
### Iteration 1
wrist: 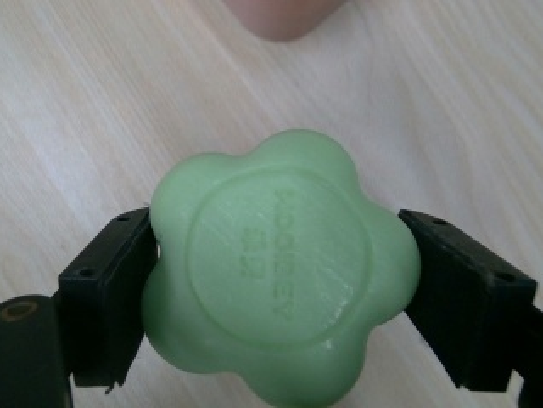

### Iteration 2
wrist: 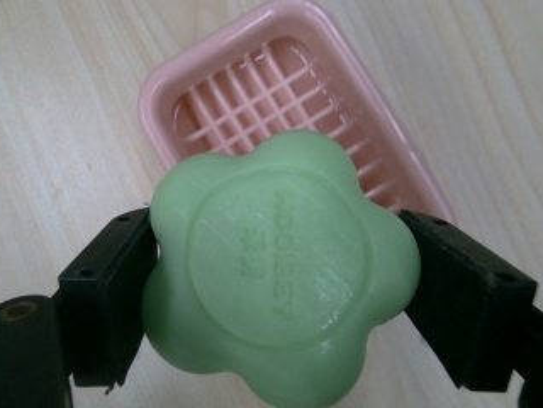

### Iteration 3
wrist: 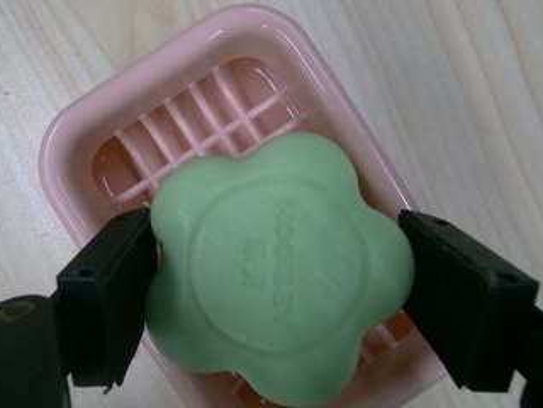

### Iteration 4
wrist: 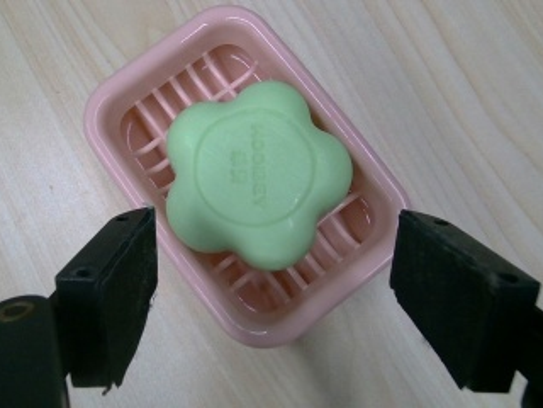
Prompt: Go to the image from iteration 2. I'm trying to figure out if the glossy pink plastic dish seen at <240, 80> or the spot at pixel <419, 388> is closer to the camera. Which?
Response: glossy pink plastic dish seen at <240, 80>

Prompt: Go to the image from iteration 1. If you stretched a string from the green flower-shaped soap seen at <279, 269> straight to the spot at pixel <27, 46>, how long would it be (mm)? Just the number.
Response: 157

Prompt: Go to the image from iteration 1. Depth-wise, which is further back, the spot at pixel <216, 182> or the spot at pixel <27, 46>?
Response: spot at pixel <27, 46>

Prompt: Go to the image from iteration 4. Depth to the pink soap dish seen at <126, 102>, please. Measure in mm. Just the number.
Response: 143

